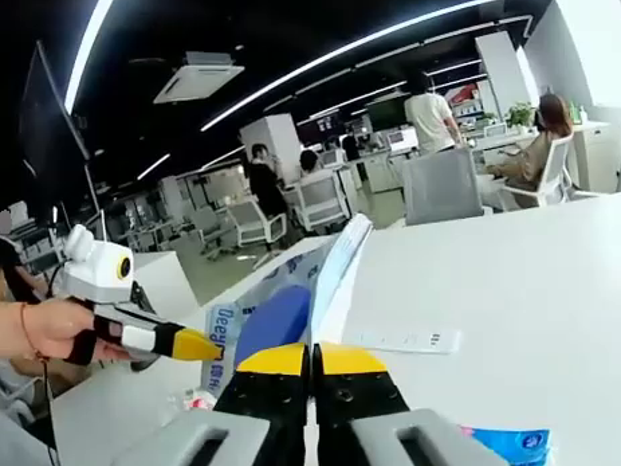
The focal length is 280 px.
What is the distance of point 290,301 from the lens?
157 mm

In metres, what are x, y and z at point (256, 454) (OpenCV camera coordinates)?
(-0.012, 0.050, 0.048)

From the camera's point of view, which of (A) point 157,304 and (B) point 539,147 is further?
(A) point 157,304

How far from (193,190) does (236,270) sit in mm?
2175

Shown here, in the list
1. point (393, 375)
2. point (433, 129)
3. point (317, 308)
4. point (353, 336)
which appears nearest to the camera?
point (317, 308)

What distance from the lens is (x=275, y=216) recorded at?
10.913ft

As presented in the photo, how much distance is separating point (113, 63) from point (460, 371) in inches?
137.31

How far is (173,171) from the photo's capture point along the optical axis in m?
4.951

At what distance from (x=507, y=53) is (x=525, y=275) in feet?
18.794

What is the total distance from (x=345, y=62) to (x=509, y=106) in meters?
3.294

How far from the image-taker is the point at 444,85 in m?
4.748

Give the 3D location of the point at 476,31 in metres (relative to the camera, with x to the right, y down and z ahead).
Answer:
(3.178, -3.703, 3.609)

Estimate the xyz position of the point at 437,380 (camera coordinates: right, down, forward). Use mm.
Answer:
(177, 208, 328)

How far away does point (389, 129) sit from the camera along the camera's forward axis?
3.198 metres

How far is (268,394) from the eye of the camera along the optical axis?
0.074m

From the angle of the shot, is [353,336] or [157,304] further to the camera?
[157,304]

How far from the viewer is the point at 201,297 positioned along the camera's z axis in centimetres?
319.1

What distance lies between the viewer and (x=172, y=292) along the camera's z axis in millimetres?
2018

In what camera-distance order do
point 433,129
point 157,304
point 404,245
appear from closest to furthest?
point 404,245
point 157,304
point 433,129

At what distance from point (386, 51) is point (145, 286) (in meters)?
5.263

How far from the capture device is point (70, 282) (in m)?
0.205

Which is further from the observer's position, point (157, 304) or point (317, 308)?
point (157, 304)

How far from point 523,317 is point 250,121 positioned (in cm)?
602.2
